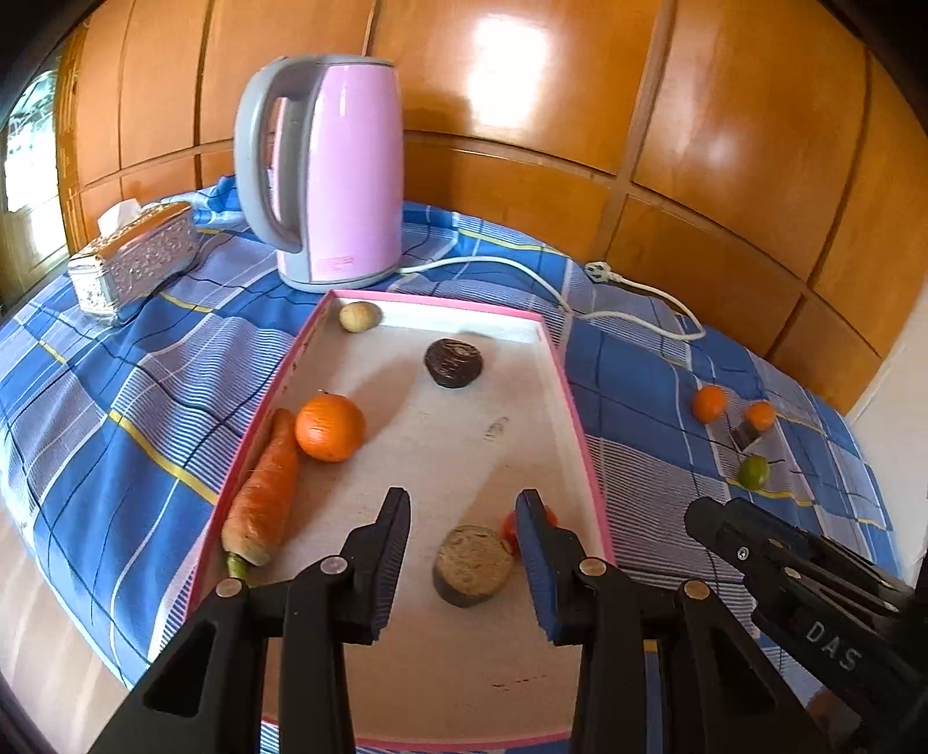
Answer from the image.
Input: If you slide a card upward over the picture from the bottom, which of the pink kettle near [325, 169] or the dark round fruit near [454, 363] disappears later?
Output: the pink kettle
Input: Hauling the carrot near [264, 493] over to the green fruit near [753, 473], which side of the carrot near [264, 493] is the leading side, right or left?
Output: right
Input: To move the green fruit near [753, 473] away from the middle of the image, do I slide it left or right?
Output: right
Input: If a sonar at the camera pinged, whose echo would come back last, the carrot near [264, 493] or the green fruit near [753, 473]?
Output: the green fruit
